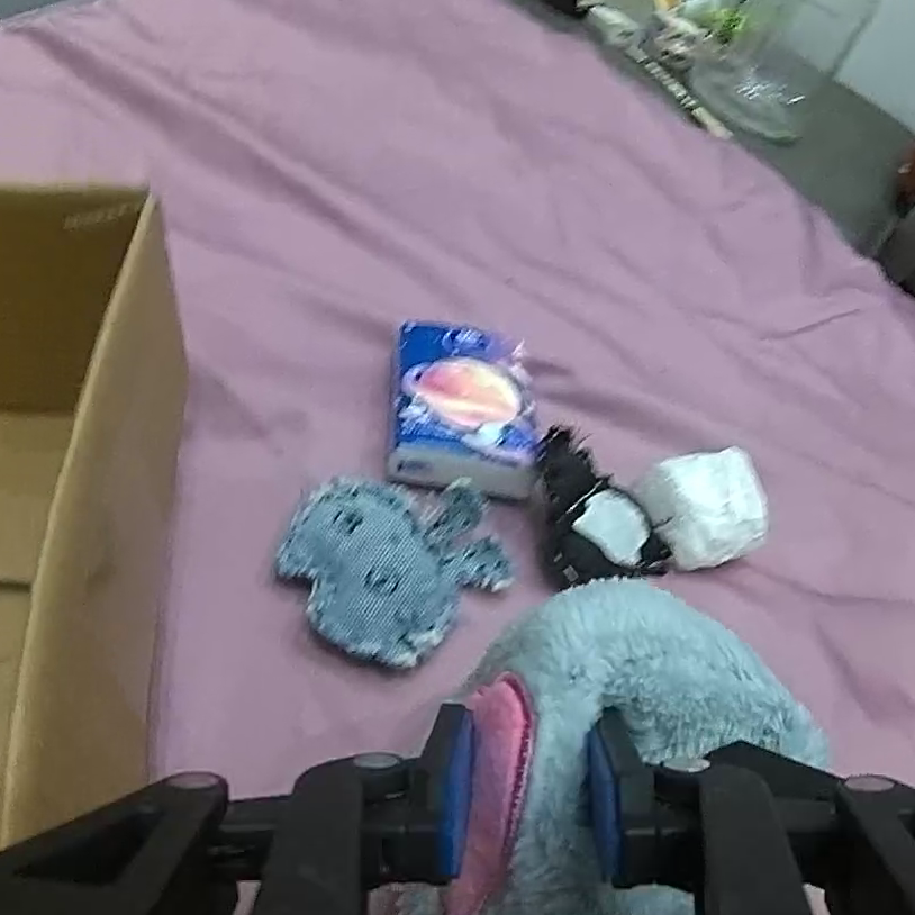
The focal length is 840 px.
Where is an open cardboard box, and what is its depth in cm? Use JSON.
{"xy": [116, 497], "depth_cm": 17.4}
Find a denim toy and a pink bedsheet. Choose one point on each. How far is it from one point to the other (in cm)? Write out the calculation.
Denim toy: at (380, 570), depth ≈ 24.3 cm
Pink bedsheet: at (824, 407), depth ≈ 39.7 cm
Offset across the image ≈ 20.4 cm
Depth offset = 39.7 - 24.3 = 15.4 cm
Total distance = sqrt(offset across the image^2 + depth offset^2) = sqrt(20.4^2 + 15.4^2) = 25.6 cm
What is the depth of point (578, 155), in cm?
44.1
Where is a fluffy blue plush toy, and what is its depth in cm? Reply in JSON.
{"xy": [644, 667], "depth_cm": 14.4}
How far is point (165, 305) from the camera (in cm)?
21.1
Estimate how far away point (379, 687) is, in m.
0.24
